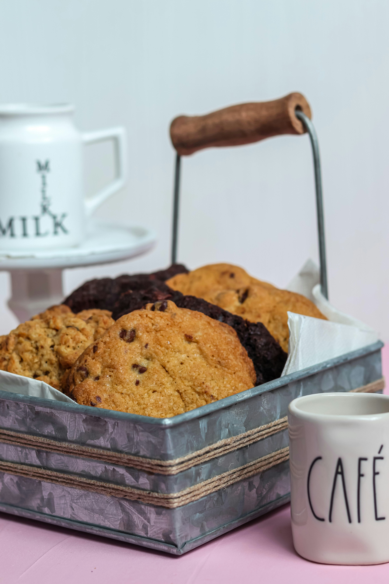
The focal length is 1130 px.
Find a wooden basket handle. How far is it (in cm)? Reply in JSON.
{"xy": [239, 124], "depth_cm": 70.7}
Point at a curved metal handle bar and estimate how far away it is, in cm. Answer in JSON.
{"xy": [318, 202], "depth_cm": 69.0}
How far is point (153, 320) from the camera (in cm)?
56.8
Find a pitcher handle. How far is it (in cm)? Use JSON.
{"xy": [119, 163], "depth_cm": 86.7}
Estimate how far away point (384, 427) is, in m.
0.506
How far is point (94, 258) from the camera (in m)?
0.753
